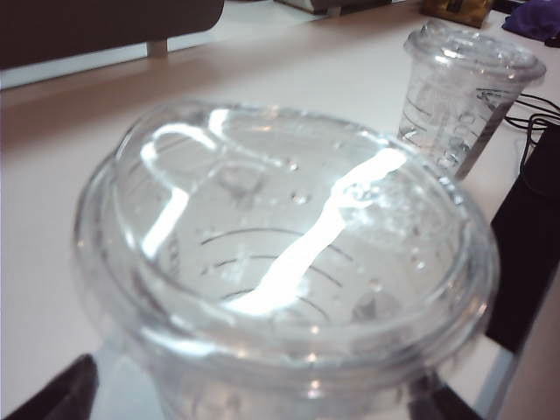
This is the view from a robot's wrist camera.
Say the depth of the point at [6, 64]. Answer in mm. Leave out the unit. 356
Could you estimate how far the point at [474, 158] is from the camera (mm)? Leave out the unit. 327
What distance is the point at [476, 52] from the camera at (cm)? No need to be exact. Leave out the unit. 28
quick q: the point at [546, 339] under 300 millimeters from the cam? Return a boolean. True
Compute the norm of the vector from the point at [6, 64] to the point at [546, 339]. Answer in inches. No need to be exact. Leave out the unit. 18
